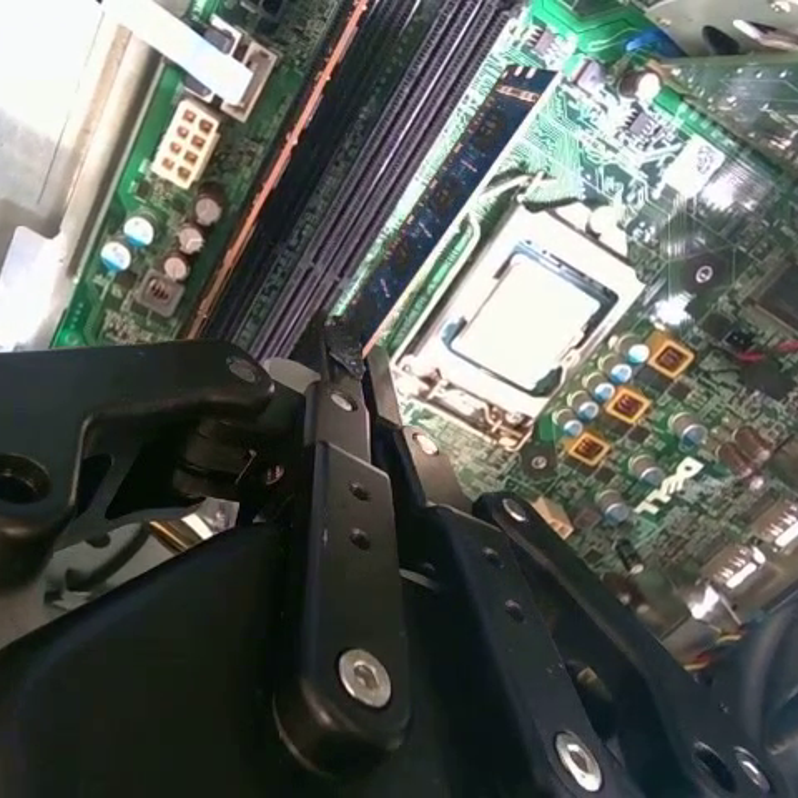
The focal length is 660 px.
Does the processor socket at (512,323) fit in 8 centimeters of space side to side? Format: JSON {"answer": true}
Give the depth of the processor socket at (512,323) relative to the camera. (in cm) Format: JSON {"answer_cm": 19.1}
